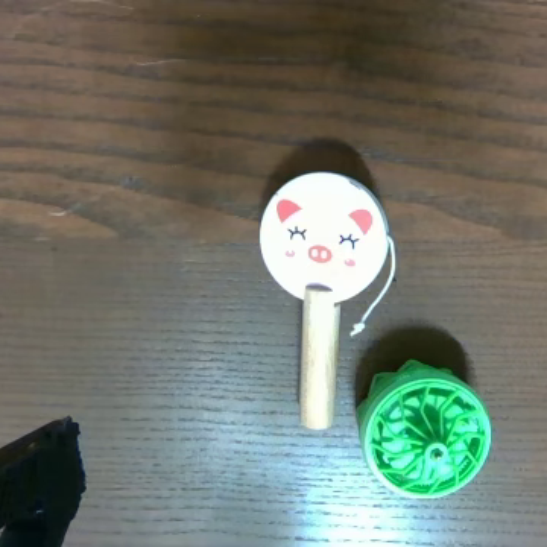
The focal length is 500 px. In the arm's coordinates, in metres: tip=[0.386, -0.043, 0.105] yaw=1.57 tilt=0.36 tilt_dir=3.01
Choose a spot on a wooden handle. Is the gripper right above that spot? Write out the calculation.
Wooden handle: pixel (322, 310)
Going straight down, the gripper lands at: (295, 326)
Offset right in the picture ≈ 0.010 m
Offset up in the picture ≈ 0.010 m
Picture right, in the arm's axes = (cos(yaw), sin(yaw)) = (cos(1.57), sin(1.57)) = (0.001, 1.000)
Picture up, in the arm's axes = (-sin(yaw), cos(yaw)) = (-1.000, 0.001)
Move = offset right × picture right + offset up × picture up = 0.010 × (0.001, 1.000) + 0.010 × (-1.000, 0.001) = (-0.010, 0.010) m
Target = tip + move = (0.386, -0.043) + (-0.010, 0.010) = (0.376, -0.033) m
Length of the move = √((-0.010)² + 0.010²) = 0.014 m
Lined up (within 0.02 m)? 0.014 < 0.02, so yes
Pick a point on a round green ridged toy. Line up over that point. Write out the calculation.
Round green ridged toy: pixel (423, 418)
Going straight down, the gripper lands at: (295, 326)
Offset right in the picture ≈ 0.049 m
Offset up in the picture ≈ -0.032 m
Picture right, in the arm's axes = (cos(yaw), sin(yaw)) = (cos(1.57), sin(1.57)) = (0.001, 1.000)
Picture up, in the arm's axes = (-sin(yaw), cos(yaw)) = (-1.000, 0.001)
Move = offset right × picture right + offset up × picture up = 0.049 × (0.001, 1.000) + (-0.032) × (-1.000, 0.001) = (0.032, 0.049) m
Target = tip + move = (0.386, -0.043) + (0.032, 0.049) = (0.418, 0.006) m
Length of the move = √(0.032² + 0.049²) = 0.059 m
Lined up to begin with (within 0.02 m)? 0.059 ≥ 0.02, so no
